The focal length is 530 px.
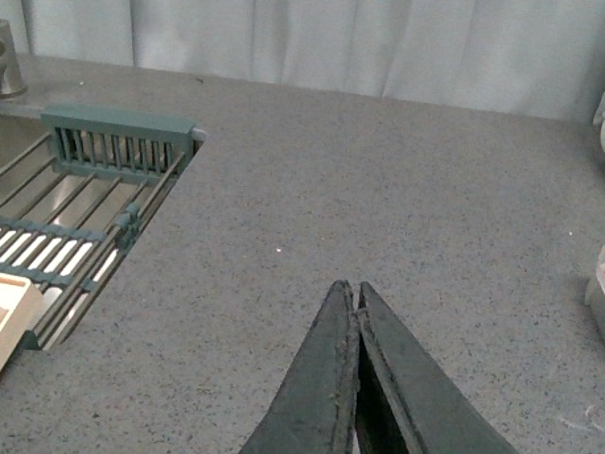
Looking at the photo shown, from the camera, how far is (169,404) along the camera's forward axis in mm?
318

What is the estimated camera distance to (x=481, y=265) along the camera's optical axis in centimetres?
44.5

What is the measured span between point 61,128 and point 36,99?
7.4 centimetres

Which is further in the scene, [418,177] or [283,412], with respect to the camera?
[418,177]

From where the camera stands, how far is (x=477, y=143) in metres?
0.634

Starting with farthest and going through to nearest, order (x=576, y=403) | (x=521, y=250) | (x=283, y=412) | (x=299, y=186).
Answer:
(x=299, y=186), (x=521, y=250), (x=576, y=403), (x=283, y=412)

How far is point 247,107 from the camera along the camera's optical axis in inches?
26.60

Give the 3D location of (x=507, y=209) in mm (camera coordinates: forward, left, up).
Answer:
(520, -202, 18)

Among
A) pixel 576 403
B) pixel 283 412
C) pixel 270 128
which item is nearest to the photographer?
pixel 283 412

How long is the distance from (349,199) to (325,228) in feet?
0.182

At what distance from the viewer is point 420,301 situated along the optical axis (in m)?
0.406

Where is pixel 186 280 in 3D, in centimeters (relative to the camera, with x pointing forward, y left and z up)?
(40.9, 8.9, -4.1)

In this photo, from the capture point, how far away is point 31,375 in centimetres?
33.0

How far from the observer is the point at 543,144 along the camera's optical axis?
0.642 metres

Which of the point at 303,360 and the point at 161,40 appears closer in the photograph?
the point at 303,360

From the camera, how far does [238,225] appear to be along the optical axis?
471mm

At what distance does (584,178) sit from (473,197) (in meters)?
0.147

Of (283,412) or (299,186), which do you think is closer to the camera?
(283,412)

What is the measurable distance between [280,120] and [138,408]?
421 millimetres

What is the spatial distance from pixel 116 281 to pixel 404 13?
1.584 ft

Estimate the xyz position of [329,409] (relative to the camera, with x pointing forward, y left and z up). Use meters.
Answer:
(0.068, -0.003, -0.023)

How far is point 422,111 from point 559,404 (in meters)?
0.449

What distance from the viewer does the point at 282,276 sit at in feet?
1.378
